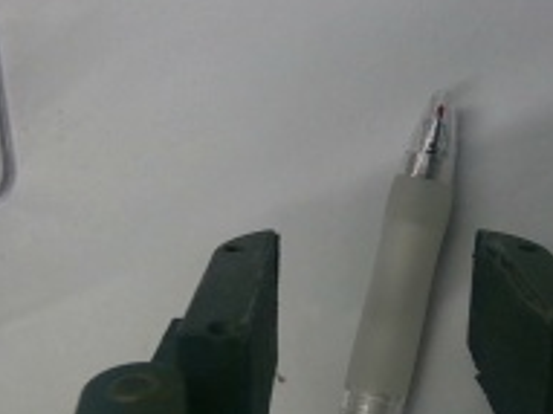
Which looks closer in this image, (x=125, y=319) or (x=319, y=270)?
(x=319, y=270)

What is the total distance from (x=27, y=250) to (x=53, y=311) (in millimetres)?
21

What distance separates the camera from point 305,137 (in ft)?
0.449

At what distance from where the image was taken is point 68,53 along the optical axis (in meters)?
0.184

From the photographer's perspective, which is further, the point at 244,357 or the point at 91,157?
the point at 91,157

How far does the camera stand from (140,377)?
0.234ft

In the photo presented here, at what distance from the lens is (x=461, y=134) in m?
0.117

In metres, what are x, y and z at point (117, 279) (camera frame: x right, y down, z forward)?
(-0.041, 0.019, 0.165)

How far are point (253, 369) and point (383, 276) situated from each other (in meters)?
0.047

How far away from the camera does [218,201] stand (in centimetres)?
14.9

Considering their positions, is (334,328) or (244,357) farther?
(334,328)

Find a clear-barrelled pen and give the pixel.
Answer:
(389, 319)

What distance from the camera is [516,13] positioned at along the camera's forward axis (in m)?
0.114

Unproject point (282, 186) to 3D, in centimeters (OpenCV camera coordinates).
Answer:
(0.2, -0.4, 13.9)

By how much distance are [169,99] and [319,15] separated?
0.045 meters

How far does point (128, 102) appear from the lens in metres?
0.169

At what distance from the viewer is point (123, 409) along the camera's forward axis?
6.6 cm
